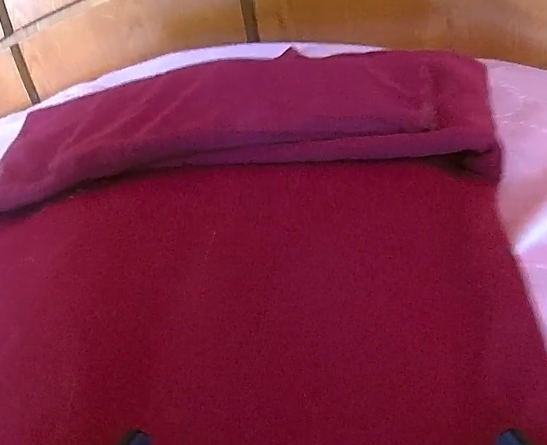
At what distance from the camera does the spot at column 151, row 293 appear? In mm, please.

186 millimetres

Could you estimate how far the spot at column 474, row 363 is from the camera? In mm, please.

132 millimetres

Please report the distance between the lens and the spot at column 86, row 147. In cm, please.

28.3 centimetres

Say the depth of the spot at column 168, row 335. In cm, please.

16.6 centimetres

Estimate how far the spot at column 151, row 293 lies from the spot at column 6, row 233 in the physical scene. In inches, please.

6.6 inches

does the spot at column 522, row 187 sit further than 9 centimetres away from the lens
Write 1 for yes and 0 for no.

1

